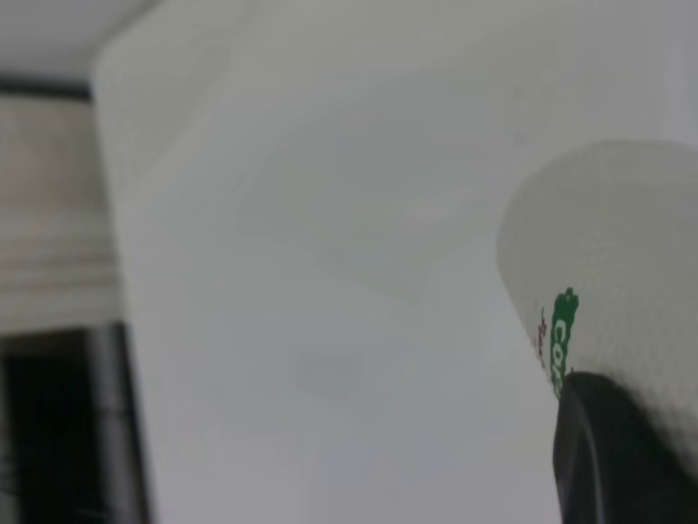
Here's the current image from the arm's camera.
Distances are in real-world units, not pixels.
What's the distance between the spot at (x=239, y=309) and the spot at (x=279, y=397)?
~6.0 centimeters
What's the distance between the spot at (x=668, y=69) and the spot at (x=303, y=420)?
~25.7 centimeters
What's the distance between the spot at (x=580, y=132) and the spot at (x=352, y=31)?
~13.1 centimeters
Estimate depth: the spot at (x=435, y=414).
~33.0 centimeters
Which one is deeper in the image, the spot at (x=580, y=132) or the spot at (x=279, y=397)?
The spot at (x=279, y=397)
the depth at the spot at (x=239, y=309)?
~41.3 centimeters
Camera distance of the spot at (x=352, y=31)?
~33.8 centimeters
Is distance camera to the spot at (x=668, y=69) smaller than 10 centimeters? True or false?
False
